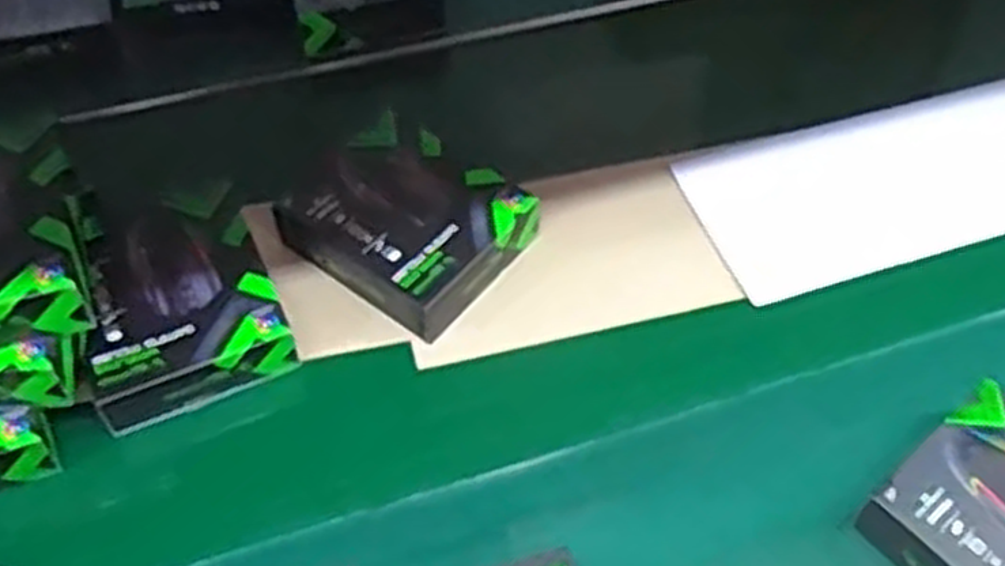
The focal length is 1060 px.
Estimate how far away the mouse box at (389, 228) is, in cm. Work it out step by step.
Opposite edges: (321, 161), (495, 280)
True span ≈ 19.3 cm
Apparent span = √((495 − 321)² + (280 − 161)²) = 211 px
Distance from the camera = focal length × true span / apparent span = 1060 × 19.3 / 211 = 97.0 cm
